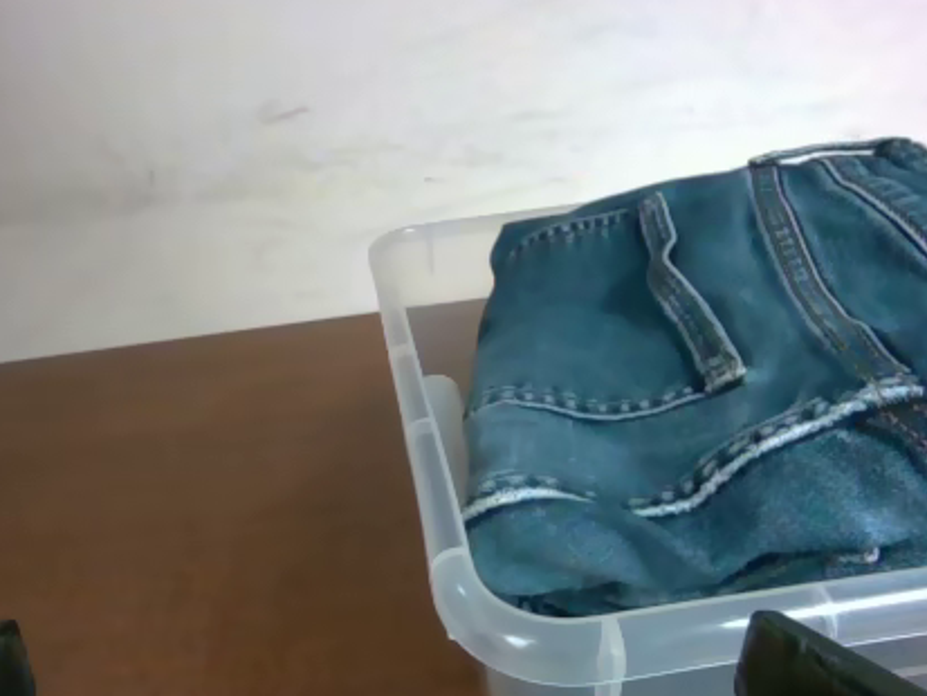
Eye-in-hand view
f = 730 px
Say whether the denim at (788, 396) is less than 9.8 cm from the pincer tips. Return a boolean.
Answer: False
